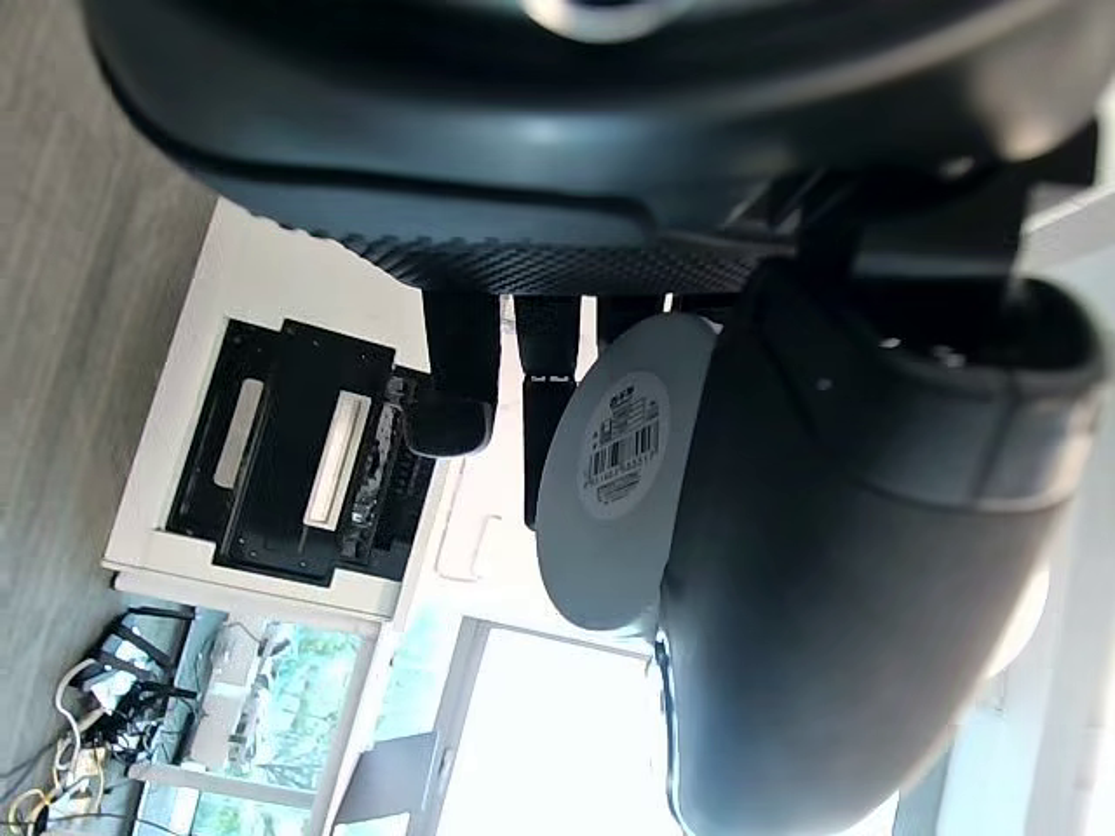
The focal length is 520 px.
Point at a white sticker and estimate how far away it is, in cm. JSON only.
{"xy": [629, 427], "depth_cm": 9.6}
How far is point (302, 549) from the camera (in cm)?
111.2
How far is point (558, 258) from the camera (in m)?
0.07
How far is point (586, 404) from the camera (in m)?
0.11
